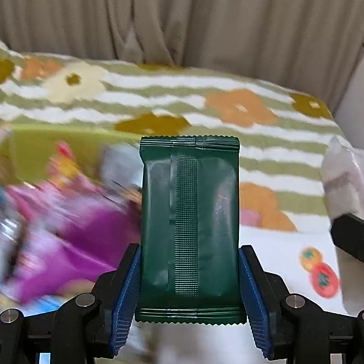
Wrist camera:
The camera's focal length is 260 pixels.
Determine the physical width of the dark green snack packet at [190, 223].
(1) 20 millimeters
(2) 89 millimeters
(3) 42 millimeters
(3)
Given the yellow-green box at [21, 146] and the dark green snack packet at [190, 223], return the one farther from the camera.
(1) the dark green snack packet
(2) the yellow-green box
(2)
